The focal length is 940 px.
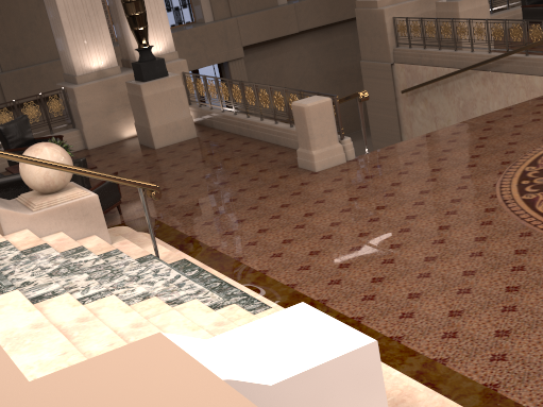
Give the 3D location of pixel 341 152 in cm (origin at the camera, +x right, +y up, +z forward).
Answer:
(87, 62, 1179)

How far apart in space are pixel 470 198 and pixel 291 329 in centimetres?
473

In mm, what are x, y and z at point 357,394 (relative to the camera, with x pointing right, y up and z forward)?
(467, -1036, 5014)

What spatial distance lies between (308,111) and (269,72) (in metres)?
13.6

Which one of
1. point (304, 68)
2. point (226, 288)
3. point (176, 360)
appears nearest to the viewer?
point (176, 360)

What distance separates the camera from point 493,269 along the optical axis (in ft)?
25.3

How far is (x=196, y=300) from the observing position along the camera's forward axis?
23.3 ft

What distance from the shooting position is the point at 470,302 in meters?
7.19

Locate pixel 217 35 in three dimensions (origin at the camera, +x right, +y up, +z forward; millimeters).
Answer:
(-1264, 3925, 23437)

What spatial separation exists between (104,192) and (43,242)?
2.76 meters

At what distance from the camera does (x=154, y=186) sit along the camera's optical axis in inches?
346

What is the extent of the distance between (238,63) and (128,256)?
628 inches

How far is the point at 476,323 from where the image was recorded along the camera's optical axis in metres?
6.81

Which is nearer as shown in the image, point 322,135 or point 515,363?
point 515,363

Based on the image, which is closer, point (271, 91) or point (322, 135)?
point (322, 135)

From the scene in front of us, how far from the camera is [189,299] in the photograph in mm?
7139

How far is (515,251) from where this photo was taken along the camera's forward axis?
801cm

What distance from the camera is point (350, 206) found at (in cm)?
1009

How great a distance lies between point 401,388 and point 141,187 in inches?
149

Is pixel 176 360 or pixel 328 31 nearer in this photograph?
pixel 176 360

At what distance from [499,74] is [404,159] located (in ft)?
15.1

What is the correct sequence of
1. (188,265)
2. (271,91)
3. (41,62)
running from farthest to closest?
(41,62) > (271,91) > (188,265)

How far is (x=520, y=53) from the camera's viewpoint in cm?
1648
